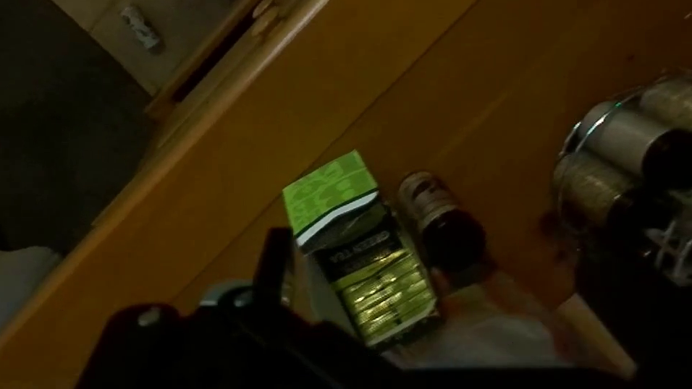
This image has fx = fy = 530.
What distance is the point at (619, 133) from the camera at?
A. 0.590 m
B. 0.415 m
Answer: B
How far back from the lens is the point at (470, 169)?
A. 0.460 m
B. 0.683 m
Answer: A
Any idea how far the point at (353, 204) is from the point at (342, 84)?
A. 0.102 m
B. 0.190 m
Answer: A
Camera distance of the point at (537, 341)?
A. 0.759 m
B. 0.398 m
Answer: B
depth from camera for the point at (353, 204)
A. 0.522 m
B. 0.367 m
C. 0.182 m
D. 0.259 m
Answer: B
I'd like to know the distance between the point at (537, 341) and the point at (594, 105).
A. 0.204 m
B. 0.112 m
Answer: A
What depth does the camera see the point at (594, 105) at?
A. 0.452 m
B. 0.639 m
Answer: A
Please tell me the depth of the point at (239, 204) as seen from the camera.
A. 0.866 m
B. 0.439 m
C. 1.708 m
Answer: B
